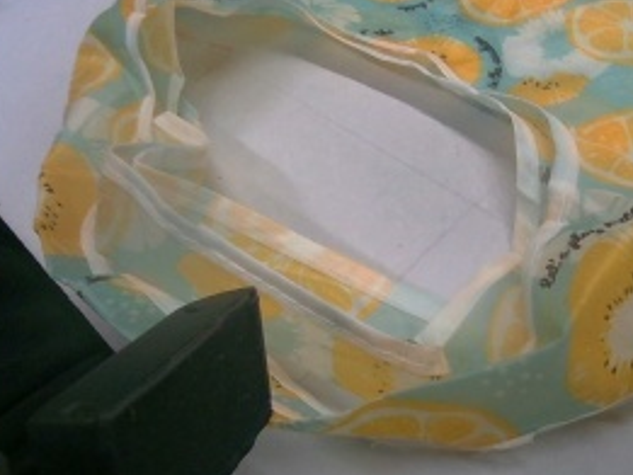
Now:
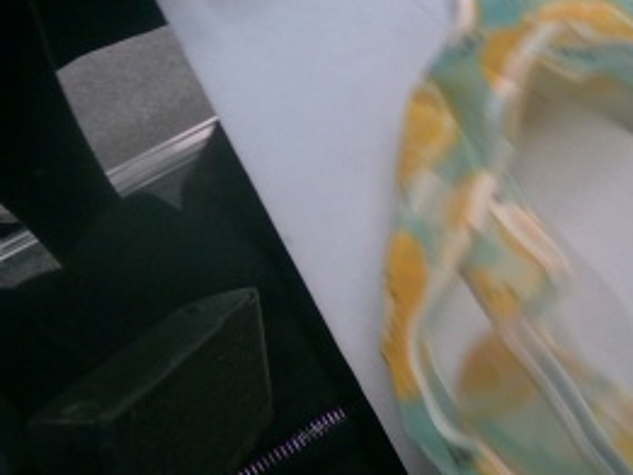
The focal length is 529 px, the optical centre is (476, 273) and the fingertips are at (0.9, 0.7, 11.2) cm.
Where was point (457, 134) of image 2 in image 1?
[118, 70]
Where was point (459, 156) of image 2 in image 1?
[122, 86]
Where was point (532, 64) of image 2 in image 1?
[172, 4]
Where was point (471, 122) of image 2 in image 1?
[124, 56]
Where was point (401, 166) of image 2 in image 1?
[68, 103]
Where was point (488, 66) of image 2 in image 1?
[127, 9]
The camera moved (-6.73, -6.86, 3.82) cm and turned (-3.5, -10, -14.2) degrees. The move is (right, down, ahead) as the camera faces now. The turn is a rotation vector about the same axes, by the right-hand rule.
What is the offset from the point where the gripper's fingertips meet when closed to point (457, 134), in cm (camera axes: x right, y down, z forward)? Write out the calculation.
In image 1: (118, 70)
Lens distortion: small
With the camera's turn undone = (118, 70) rotated by (3.5, 10, 14.2) degrees = (289, -15)
Shift in x = 289 - 457 = -168 px
Pixels from centre = 289 - 476 = -187 px
Depth = (focal length · move right - pixels from centre · move ahead) / shift = (529 · (-6.73) - (-187) · 3.82) / (-168) = (-3560.17 - (-714.34)) / (-168) = -2845.83 / (-168) = 16.9 cm
Right of the camera = (x - centre x) · depth / focal length = (457 - 476) · 16.9 / 529 = -0.6 cm
Down from the camera = (y - centre y) · depth / focal length = (134 - 273) · 16.9 / 529 = -4.4 cm
Offset = (right, down, depth) - fingertips = (-0.6, -4.4, 16.9) - (0.9, 0.7, 11.2) = (-1.5, -5.1, 5.7) cm
Between the fingers? no
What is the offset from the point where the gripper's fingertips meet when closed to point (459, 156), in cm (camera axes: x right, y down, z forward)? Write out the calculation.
In image 1: (122, 86)
Lens distortion: small
With the camera's turn undone = (122, 86) rotated by (3.5, 10, 14.2) degrees = (290, 1)
Shift in x = 290 - 459 = -169 px
Pixels from centre = 290 - 476 = -186 px
Depth = (focal length · move right - pixels from centre · move ahead) / shift = (529 · (-6.73) - (-186) · 3.82) / (-169) = (-3560.17 - (-710.52)) / (-169) = -2849.65 / (-169) = 16.9 cm
Right of the camera = (x - centre x) · depth / focal length = (459 - 476) · 16.9 / 529 = -0.5 cm
Down from the camera = (y - centre y) · depth / focal length = (156 - 273) · 16.9 / 529 = -3.7 cm
Offset = (right, down, depth) - fingertips = (-0.5, -3.7, 16.9) - (0.9, 0.7, 11.2) = (-1.4, -4.4, 5.7) cm
Between the fingers? no
